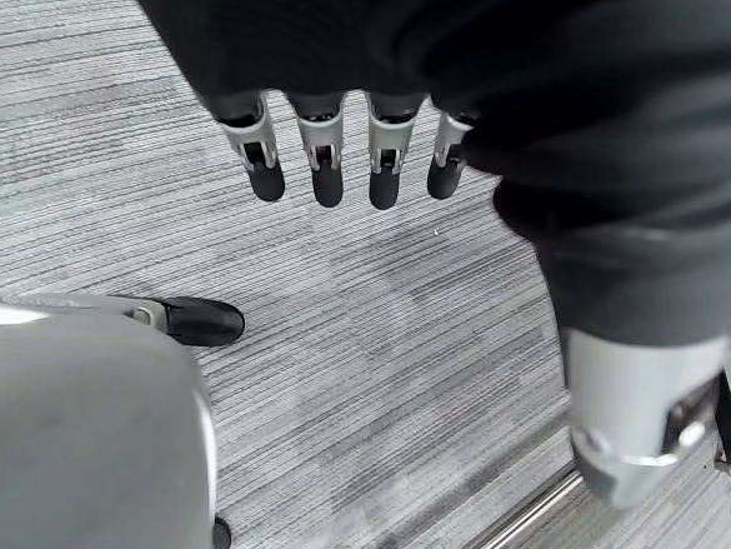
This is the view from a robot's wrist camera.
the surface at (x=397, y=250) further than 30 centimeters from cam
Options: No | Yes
Yes
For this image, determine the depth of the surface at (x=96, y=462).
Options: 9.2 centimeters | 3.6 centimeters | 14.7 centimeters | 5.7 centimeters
9.2 centimeters
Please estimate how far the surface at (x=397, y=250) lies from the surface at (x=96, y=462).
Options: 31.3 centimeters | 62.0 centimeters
62.0 centimeters
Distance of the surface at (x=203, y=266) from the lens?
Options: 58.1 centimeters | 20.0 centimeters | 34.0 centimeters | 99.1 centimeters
58.1 centimeters
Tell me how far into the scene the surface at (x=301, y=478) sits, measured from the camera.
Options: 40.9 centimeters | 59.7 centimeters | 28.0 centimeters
59.7 centimeters
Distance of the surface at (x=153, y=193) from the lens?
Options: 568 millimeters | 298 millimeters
568 millimeters
